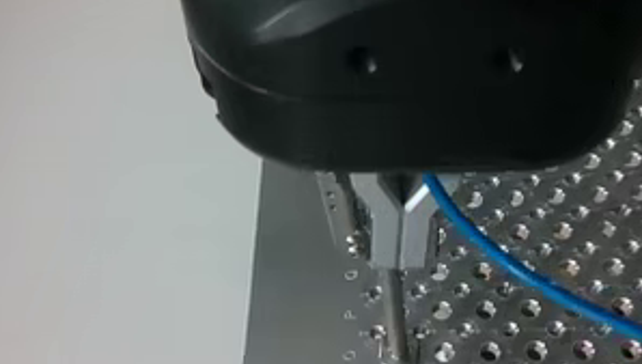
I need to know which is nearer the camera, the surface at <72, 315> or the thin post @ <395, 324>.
thin post @ <395, 324>

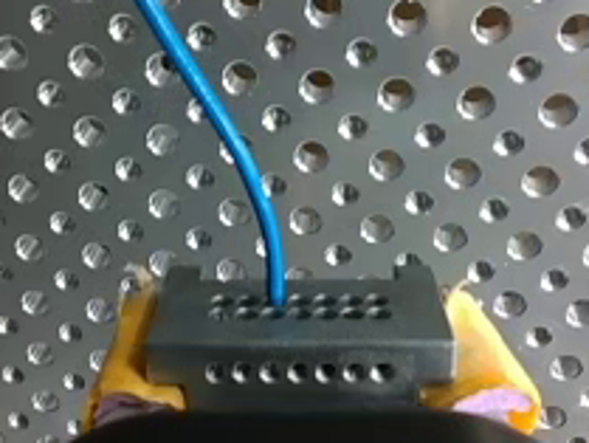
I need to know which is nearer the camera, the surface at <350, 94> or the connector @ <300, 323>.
connector @ <300, 323>

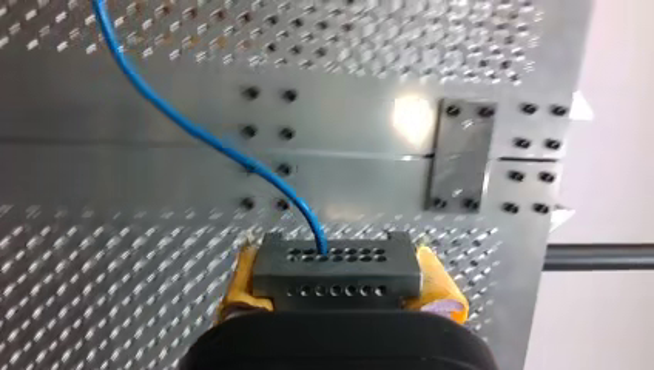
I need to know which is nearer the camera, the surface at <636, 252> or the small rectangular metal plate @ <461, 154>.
small rectangular metal plate @ <461, 154>

